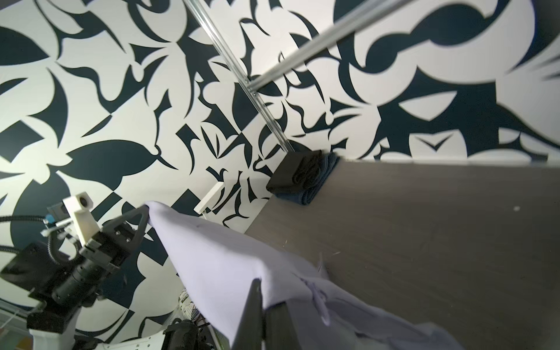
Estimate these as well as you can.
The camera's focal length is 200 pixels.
<question>Find the real distance, not the image one, between the spot at pixel (122, 156) and the spot at pixel (339, 178). Report lengths in cm. Format: JSON</question>
<answer>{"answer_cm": 76.4}</answer>
<question>Find the real distance, not the image one, between the spot at pixel (54, 251) and the spot at pixel (118, 18). Report lengths in cm. Format: JSON</question>
<answer>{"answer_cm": 65.2}</answer>
<question>Find the real distance, not the image one, between the spot at pixel (227, 191) and the spot at pixel (173, 73). Report lengths in cm. Format: JSON</question>
<answer>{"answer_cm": 46.6}</answer>
<question>Does the spot at pixel (122, 156) fall at a range of less than 100 cm from the camera? Format: JSON</question>
<answer>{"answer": true}</answer>
<question>What is the depth value of the spot at pixel (54, 251), in cm? Format: JSON</question>
<answer>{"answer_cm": 33.7}</answer>
<question>Find the distance between the spot at pixel (176, 299) and the camera. Report lengths in cm. Format: JSON</question>
<answer>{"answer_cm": 79.0}</answer>
<question>is the spot at pixel (339, 178) nearer to camera compared to the spot at pixel (227, 191)
Format: JSON</question>
<answer>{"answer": true}</answer>
